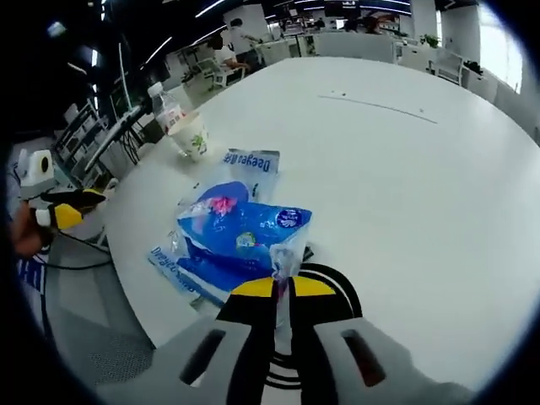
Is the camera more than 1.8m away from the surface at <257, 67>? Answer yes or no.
yes
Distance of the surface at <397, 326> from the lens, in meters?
Approximately 0.101m.
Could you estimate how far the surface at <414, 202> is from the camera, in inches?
Maybe 6.6in.
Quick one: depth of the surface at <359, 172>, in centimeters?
21.4cm or so.
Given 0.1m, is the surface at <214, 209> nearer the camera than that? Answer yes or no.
no
